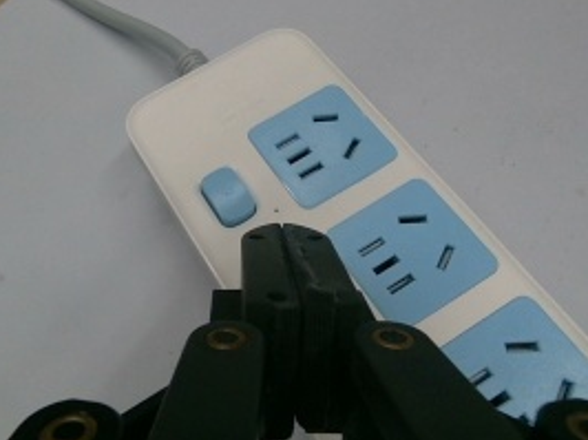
The blue switch: how wide? No need to be exact.
Around 11 millimeters across.

Give me the range from the camera to the blue switch. No need to be exact.
Its depth is about 141 millimeters.

